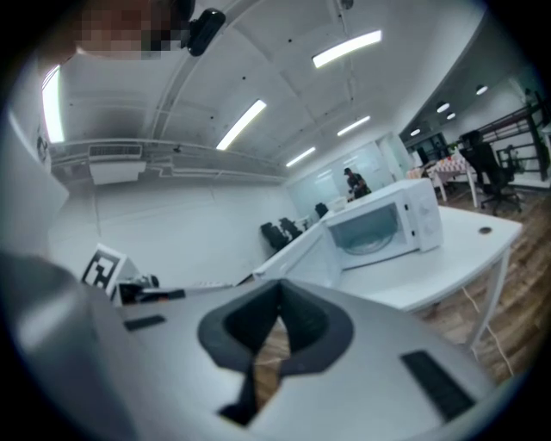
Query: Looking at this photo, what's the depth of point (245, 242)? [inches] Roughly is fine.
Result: 140 in
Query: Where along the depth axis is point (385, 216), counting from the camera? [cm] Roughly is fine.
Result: 54 cm
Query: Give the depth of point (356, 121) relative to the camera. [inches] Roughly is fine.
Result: 133 in
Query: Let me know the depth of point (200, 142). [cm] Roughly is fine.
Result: 282 cm
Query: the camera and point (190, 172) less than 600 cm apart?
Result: yep
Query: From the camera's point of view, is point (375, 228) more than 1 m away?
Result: nope
